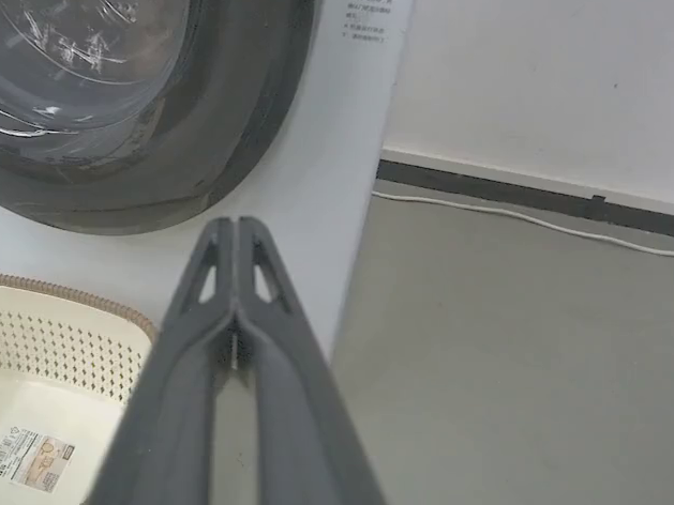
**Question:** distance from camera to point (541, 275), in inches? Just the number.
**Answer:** 36.3

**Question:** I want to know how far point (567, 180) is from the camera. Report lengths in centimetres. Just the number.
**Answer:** 100.7

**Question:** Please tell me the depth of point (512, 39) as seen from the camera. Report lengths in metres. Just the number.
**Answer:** 0.869

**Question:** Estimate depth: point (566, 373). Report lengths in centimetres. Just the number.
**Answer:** 77.7

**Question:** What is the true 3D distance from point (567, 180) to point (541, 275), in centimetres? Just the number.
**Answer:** 20.0

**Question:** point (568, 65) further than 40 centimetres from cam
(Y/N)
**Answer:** Y

